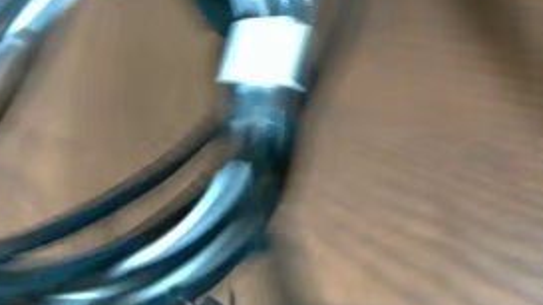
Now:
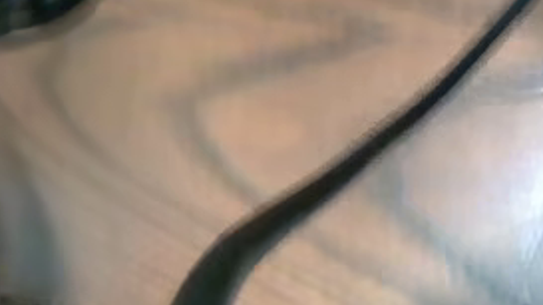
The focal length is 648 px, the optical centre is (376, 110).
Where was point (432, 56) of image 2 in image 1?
out of view
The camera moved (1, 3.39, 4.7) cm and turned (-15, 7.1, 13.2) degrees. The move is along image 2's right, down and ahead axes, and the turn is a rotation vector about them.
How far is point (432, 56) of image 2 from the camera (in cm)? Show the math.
Match in image 1: out of view, so can't triangulate
Depth ~ 17.9 cm
